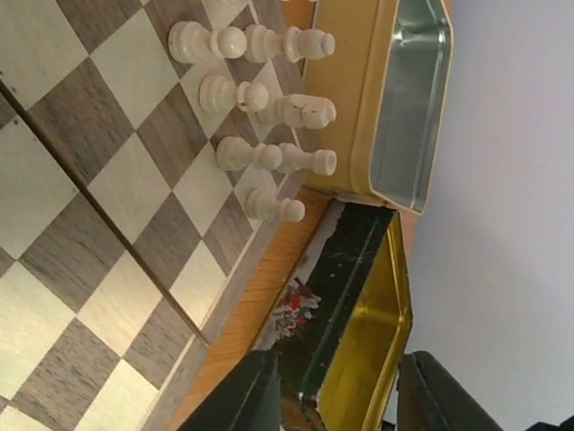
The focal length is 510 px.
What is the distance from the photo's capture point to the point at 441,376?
7.7 cm

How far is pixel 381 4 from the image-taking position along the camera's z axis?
0.313 meters

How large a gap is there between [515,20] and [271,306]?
0.610 meters

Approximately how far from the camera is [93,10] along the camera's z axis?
0.159 meters

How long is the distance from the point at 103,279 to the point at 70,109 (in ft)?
0.194

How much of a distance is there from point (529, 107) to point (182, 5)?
2.089 ft

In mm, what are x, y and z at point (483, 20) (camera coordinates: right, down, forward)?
(296, -296, 728)

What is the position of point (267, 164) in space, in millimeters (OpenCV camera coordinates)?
(-8, -22, 220)

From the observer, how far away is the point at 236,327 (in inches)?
12.37

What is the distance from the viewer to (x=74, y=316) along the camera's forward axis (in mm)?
172

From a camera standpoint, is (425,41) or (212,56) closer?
(212,56)

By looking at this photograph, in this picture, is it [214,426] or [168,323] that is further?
[168,323]

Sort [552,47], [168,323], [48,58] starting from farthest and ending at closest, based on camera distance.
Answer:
[552,47], [168,323], [48,58]

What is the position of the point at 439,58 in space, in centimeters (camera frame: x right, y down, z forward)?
(14.7, -15.2, 47.2)

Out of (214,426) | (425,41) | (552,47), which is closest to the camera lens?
(214,426)

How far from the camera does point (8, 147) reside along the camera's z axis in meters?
0.143

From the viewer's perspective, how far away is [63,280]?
6.56 inches

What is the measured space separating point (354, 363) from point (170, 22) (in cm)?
38.5

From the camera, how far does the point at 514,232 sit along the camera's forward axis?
0.689m

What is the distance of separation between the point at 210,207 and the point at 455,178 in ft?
1.896

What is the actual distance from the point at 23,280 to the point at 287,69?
168 millimetres

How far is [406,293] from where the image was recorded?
474 mm

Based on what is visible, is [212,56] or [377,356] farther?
[377,356]
